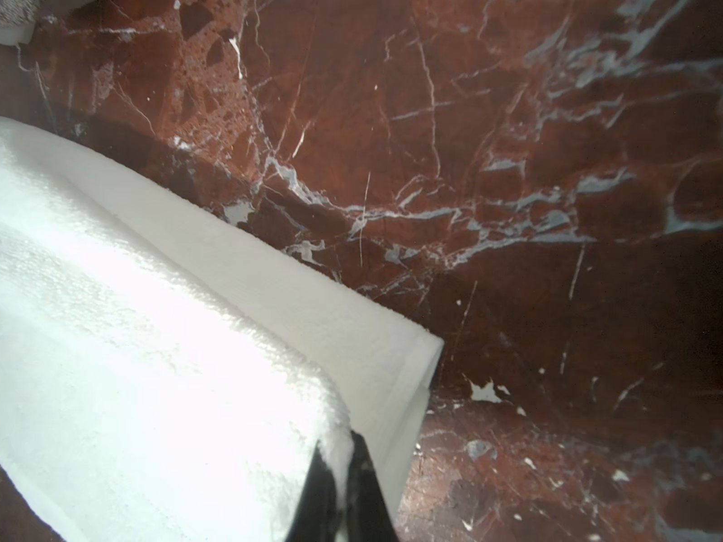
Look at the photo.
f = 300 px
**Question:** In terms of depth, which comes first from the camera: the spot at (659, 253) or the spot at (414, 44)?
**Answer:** the spot at (659, 253)

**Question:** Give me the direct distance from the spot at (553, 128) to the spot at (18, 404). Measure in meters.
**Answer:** 0.354m

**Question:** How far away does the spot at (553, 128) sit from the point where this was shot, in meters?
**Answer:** 0.135m

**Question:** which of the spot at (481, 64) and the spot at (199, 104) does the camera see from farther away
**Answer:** the spot at (199, 104)

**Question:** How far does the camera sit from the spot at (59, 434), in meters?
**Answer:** 0.180m

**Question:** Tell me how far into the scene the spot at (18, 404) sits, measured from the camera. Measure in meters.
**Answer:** 0.192m

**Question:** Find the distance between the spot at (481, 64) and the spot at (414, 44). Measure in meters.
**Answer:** 0.034m

